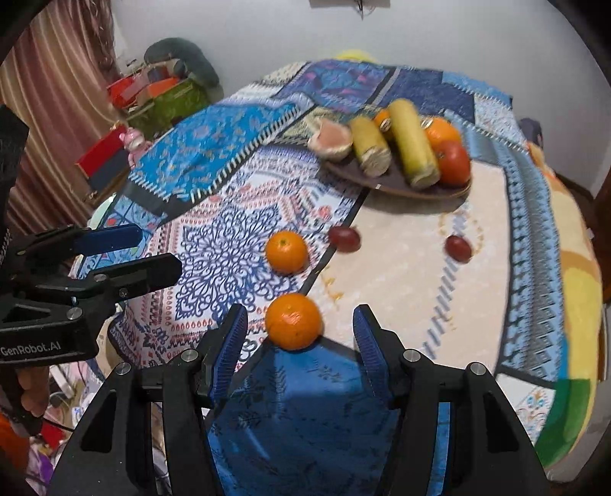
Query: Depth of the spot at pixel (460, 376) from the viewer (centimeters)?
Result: 6.2cm
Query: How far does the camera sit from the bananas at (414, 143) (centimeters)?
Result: 19.4cm
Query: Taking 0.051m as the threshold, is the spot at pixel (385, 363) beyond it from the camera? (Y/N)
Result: Y
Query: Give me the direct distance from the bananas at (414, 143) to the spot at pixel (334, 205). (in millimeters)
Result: 105mm
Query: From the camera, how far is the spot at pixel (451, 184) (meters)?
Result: 0.198m
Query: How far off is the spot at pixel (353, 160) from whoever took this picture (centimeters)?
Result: 25.0cm
